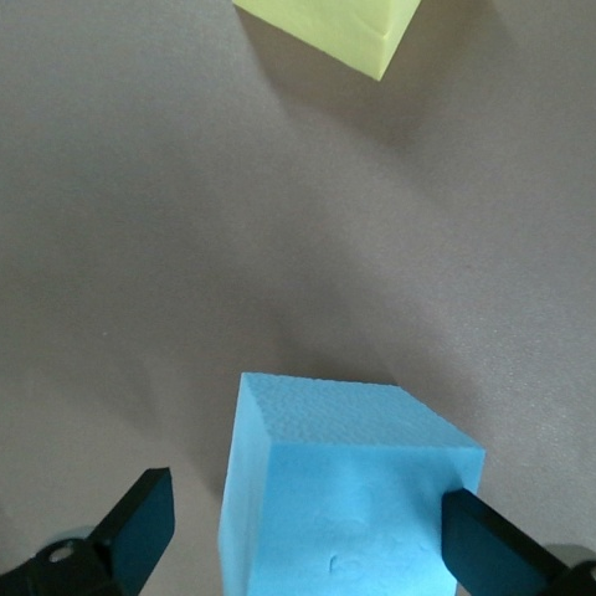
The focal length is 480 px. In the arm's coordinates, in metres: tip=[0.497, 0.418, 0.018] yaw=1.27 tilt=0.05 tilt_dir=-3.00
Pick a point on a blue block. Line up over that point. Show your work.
Blue block: pixel (340, 472)
Going straight down, the gripper lands at: (314, 474)
Gap right in the image ≈ 0.010 m
Gap up in the image ≈ 0.018 m
Image right, in the arm's axes = (cos(yaw), sin(yaw)) = (cos(1.27), sin(1.27)) = (0.296, 0.955)
Image up, in the arm's axes = (-sin(yaw), cos(yaw)) = (-0.955, 0.296)
Move = gap right × image right + gap up × image up = 0.010 × (0.296, 0.955) + 0.018 × (-0.955, 0.296) = (-0.014, 0.015) m
New position = tip + move = (0.497, 0.418) + (-0.014, 0.015) = (0.483, 0.433) m
Distance to move = √((-0.014)² + 0.015²) = 0.021 m
Already lined up (within 0.02 m)? 0.021 ≥ 0.02, so no
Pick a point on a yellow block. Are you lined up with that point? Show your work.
Yellow block: pixel (360, 31)
Going straight down, the gripper lands at: (314, 474)
Gap right in the image ≈ 0.017 m
Gap up in the image ≈ 0.141 m
Image right, in the arm's axes = (cos(yaw), sin(yaw)) = (cos(1.27), sin(1.27)) = (0.296, 0.955)
Image up, in the arm's axes = (-sin(yaw), cos(yaw)) = (-0.955, 0.296)
Move = gap right × image right + gap up × image up = 0.017 × (0.296, 0.955) + 0.141 × (-0.955, 0.296) = (-0.130, 0.058) m
New position = tip + move = (0.497, 0.418) + (-0.130, 0.058) = (0.367, 0.476) m
Distance to move = √((-0.130)² + 0.058²) = 0.142 m
Lined up (within 0.02 m)? 0.142 ≥ 0.02, so no
